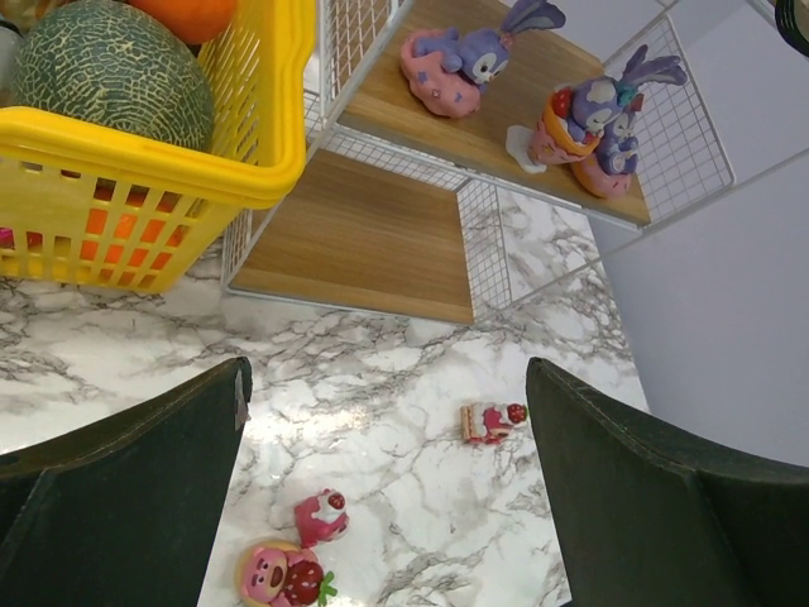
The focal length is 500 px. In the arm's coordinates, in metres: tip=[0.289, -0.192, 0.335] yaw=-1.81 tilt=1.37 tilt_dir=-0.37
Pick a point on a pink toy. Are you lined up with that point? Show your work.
Pink toy: pixel (321, 519)
Spot straight below the gripper: (183, 484)
Offset right in the picture ≈ 0.097 m
Offset up in the picture ≈ -0.025 m
Picture right, in the arm's axes = (cos(yaw), sin(yaw)) = (cos(-1.81), sin(-1.81)) = (-0.237, -0.972)
Picture up, in the arm's axes = (-sin(yaw), cos(yaw)) = (0.972, -0.237)
Move = offset right × picture right + offset up × picture up = 0.097 × (-0.237, -0.972) + (-0.025) × (0.972, -0.237) = (-0.047, -0.088) m
Goal = tip + move = (0.289, -0.192) + (-0.047, -0.088) = (0.242, -0.280) m
Length of the move = √((-0.047)² + (-0.088)²) = 0.100 m
Lined up (within 0.02 m)? 0.100 ≥ 0.02, so no
